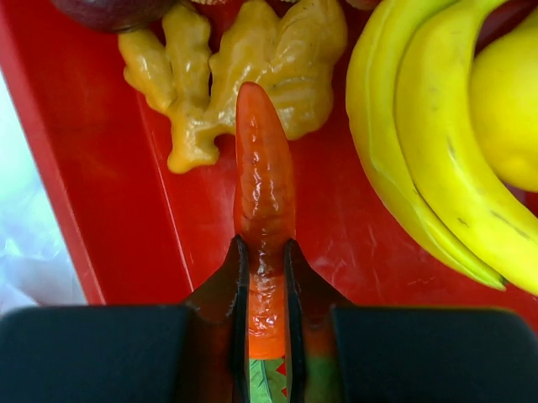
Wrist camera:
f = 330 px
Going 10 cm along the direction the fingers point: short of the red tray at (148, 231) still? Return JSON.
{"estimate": false}
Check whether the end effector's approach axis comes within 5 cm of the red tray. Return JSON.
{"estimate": false}
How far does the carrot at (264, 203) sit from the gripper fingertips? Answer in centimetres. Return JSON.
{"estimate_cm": 2.9}
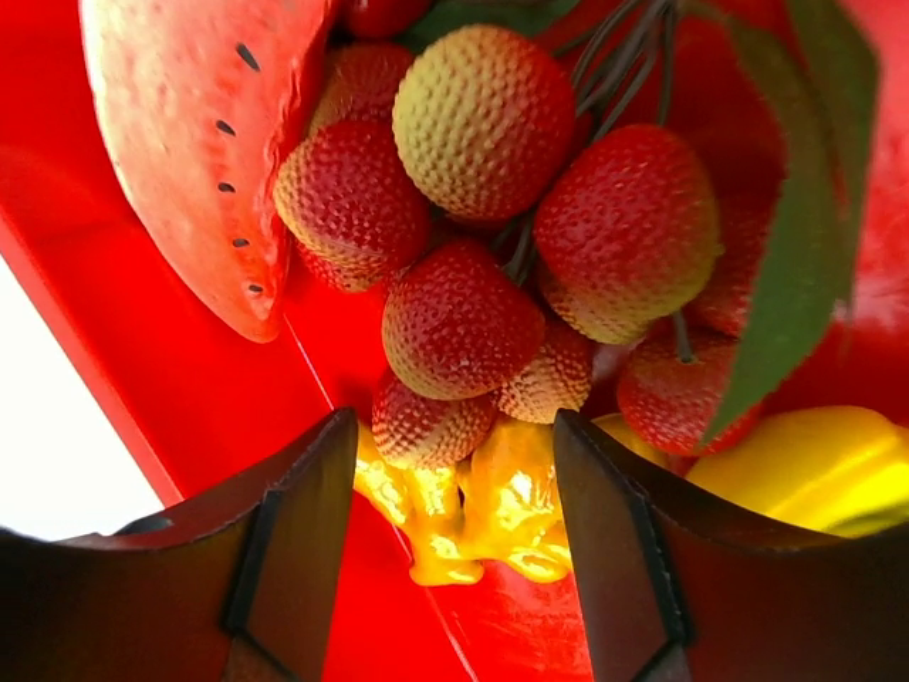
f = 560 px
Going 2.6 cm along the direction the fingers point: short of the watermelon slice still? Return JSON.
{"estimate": true}
